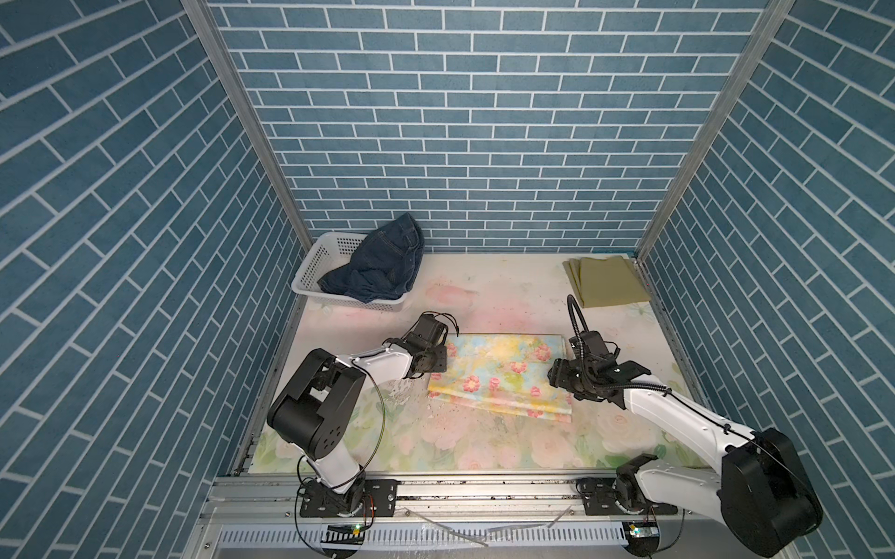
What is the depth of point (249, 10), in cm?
72.9
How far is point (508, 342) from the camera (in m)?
0.979
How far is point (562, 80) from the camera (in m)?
0.833
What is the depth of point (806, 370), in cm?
66.6
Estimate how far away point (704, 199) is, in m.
0.953
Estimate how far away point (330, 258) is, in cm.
117.6
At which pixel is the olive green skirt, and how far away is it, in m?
(615, 280), 1.141 m
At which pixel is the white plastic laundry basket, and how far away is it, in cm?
(332, 248), 117.0 cm
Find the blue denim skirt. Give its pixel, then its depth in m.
(388, 261), 1.162 m
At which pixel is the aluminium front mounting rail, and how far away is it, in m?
(432, 519), 0.733 m
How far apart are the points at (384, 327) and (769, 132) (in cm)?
106.0
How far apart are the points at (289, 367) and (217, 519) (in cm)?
35.5
